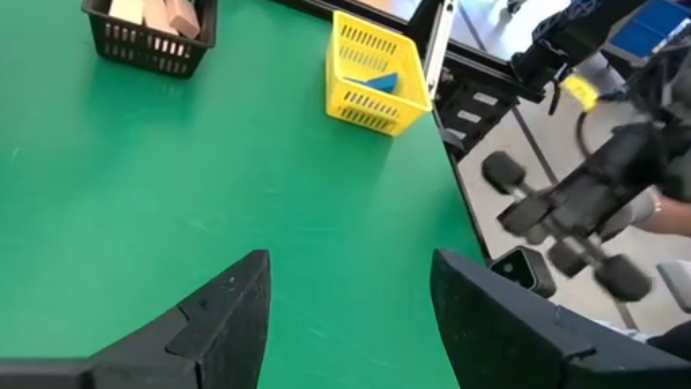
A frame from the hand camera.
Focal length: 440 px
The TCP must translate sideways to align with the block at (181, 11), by 14.4 cm left.
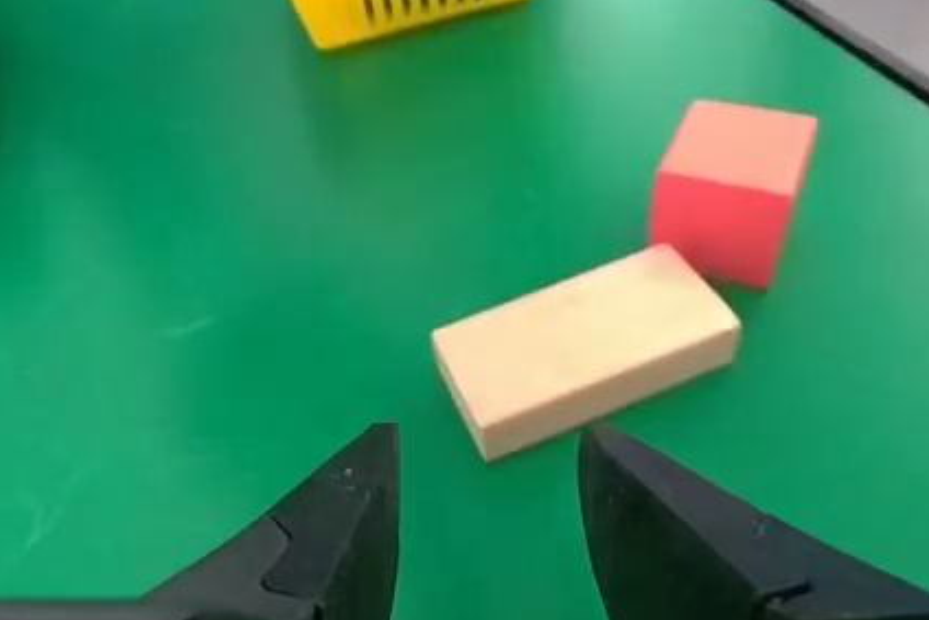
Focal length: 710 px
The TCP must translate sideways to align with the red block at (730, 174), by 5.7 cm right.
